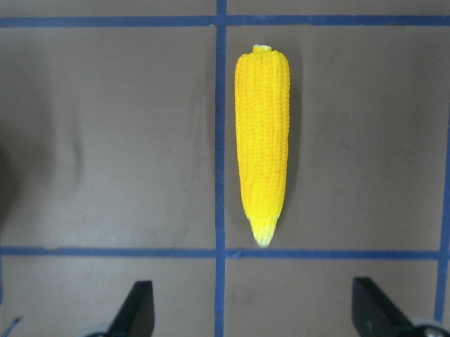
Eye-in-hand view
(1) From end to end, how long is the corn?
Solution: 7in
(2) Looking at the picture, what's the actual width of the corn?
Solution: 2in
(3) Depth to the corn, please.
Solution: 11in
